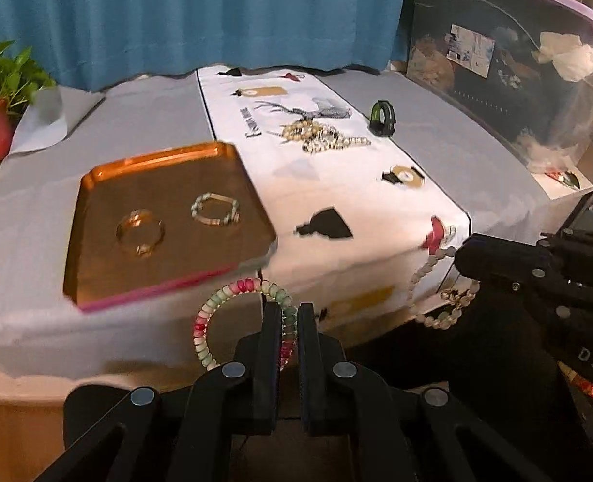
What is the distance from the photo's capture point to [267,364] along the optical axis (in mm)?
82

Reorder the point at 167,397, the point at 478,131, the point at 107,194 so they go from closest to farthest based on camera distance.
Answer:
the point at 167,397 → the point at 107,194 → the point at 478,131

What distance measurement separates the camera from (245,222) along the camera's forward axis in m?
0.35

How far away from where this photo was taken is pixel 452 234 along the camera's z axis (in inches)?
15.36

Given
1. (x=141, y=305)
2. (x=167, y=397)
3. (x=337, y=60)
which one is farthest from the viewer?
(x=337, y=60)

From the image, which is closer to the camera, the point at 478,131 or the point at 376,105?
the point at 376,105

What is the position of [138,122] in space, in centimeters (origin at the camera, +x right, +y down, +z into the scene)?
(-32.3, -24.2, 51.4)

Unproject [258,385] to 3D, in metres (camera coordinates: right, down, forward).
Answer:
(-0.010, 0.040, 0.075)

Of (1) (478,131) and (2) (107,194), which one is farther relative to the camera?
(1) (478,131)

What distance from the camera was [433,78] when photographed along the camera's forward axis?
0.74 metres

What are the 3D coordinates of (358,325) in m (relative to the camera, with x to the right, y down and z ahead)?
(0.108, 0.146, 0.492)

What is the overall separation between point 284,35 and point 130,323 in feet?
2.43

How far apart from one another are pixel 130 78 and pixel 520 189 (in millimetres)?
991

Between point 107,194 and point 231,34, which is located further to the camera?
point 231,34

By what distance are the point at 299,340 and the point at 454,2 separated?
2.952 feet

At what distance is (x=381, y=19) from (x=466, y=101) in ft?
1.12

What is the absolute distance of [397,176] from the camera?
44.5 centimetres

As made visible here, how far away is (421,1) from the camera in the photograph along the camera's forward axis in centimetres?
63.2

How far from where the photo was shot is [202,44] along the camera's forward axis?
2.098 ft

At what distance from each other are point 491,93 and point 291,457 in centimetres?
101.1

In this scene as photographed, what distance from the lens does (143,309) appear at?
10.72 inches

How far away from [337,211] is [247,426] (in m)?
0.33

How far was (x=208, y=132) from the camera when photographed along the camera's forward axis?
49.0 cm
